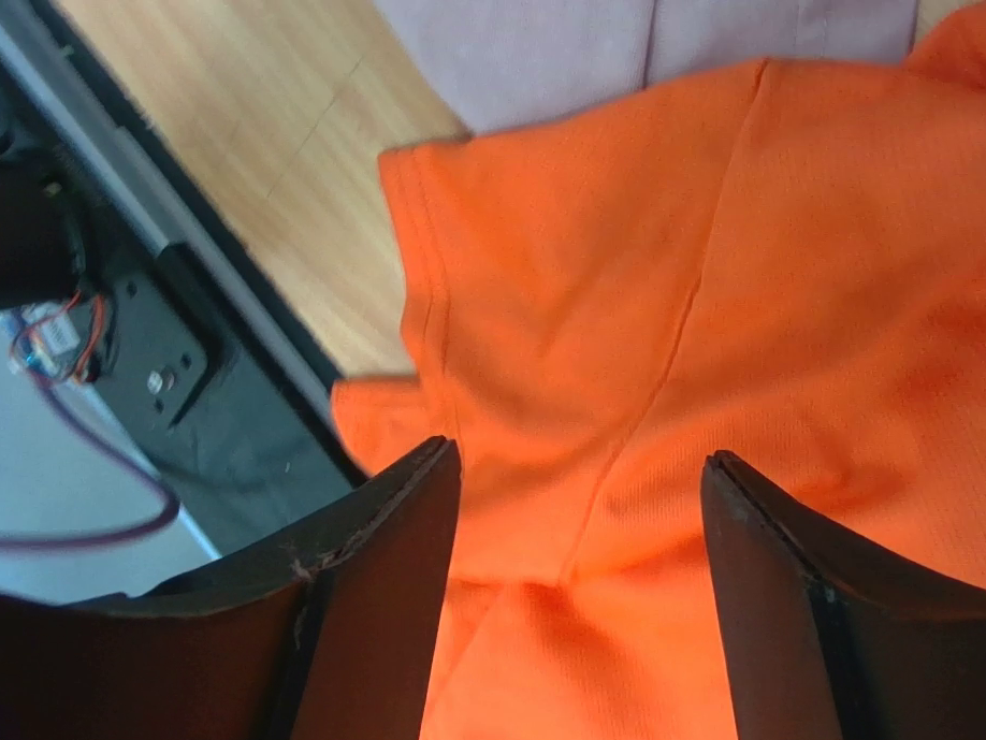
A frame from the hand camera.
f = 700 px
Tell me whether the bright orange t-shirt at (902, 275) is left or right of the end effector.
[A] right
[B] left
Answer: A
Tell me the distance from the viewpoint to the bright orange t-shirt at (902, 275).
[A] 7.0 cm
[B] 14.8 cm
Answer: B
